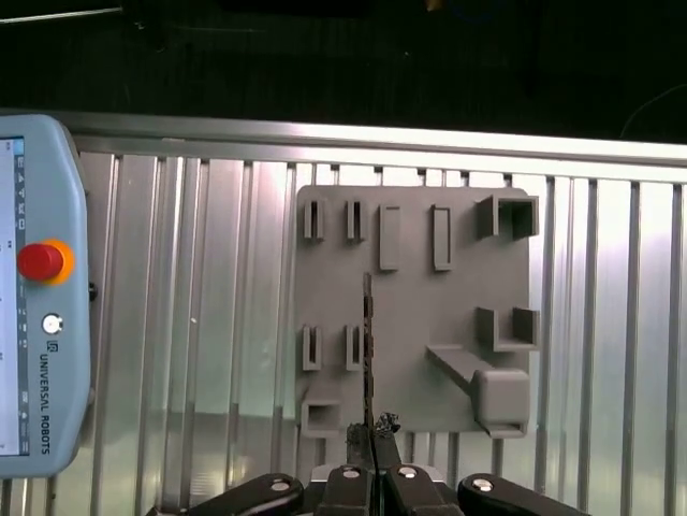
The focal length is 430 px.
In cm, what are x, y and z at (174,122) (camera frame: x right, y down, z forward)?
(-15.2, -12.9, 38.5)

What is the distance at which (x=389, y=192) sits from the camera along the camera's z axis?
37.9cm

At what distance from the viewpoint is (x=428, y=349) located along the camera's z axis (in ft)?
1.218

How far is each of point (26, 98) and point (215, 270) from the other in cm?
118.8

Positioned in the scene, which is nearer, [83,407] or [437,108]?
[83,407]

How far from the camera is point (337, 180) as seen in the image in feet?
1.272

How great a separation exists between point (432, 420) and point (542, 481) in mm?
116

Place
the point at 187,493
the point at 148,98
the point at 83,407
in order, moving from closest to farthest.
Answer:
the point at 83,407, the point at 187,493, the point at 148,98

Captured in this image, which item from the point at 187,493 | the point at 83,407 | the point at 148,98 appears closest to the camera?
the point at 83,407

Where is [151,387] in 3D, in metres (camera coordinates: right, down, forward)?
(-0.170, 0.111, 0.379)

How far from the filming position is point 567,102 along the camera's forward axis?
1.182 m

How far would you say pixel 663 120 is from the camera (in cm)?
119.0

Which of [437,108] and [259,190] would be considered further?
[437,108]

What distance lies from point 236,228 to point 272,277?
0.179 feet

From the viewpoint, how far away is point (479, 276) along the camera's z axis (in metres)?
0.377

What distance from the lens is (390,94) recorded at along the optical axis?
3.848 feet

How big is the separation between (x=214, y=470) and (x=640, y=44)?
149.3cm

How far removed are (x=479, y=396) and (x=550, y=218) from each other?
0.715ft

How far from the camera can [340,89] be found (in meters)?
1.171

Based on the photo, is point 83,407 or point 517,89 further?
point 517,89

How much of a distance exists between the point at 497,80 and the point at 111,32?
1082 millimetres

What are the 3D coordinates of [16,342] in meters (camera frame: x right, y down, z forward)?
(-0.265, 0.064, 0.342)

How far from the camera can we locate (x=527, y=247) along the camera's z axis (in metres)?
0.379
